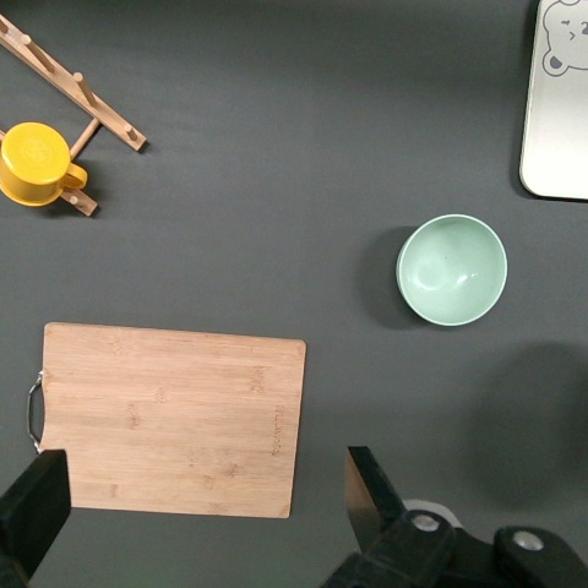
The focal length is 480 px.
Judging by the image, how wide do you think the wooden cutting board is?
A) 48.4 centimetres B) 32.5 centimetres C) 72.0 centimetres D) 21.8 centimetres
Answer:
B
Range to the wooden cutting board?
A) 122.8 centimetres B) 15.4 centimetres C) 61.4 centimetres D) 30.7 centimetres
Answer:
C
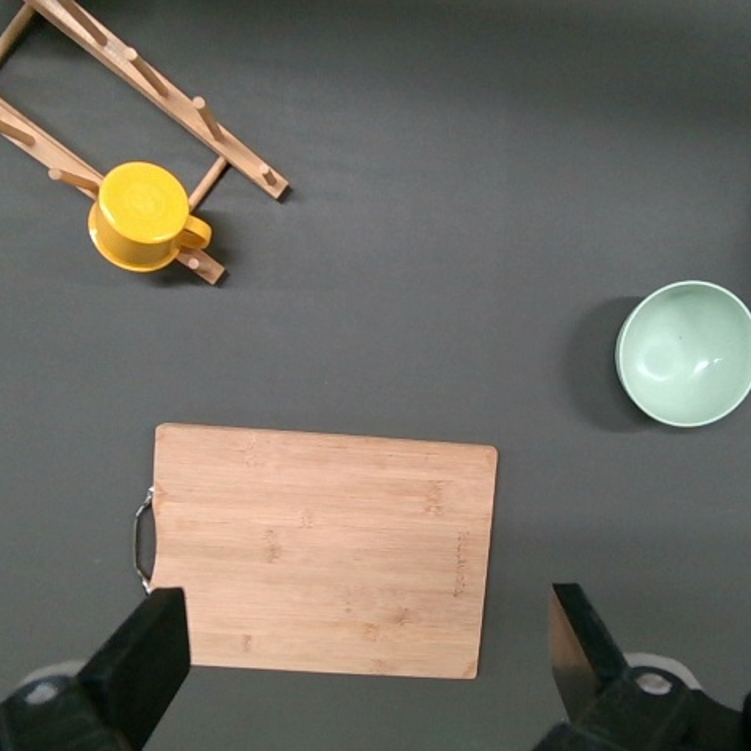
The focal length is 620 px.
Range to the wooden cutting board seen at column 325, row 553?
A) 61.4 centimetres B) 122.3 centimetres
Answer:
A
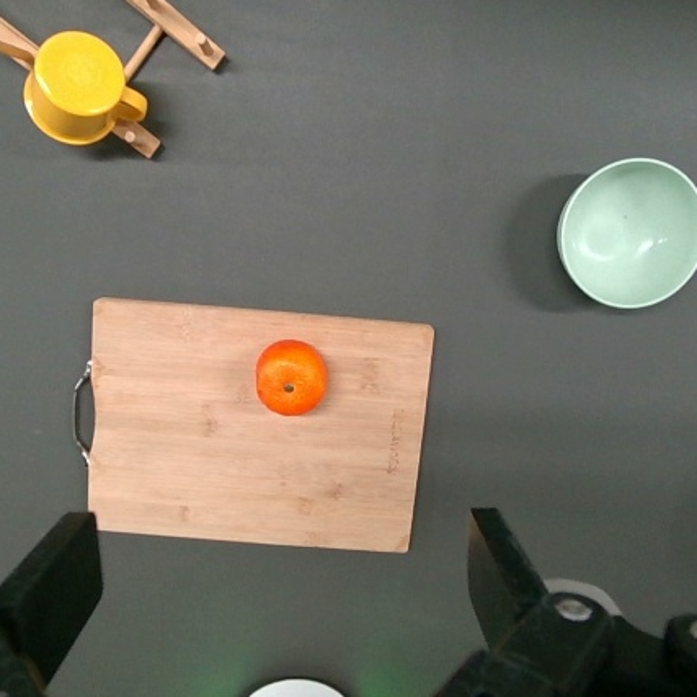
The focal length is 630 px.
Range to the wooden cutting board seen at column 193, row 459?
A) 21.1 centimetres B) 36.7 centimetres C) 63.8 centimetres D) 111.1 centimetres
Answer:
C
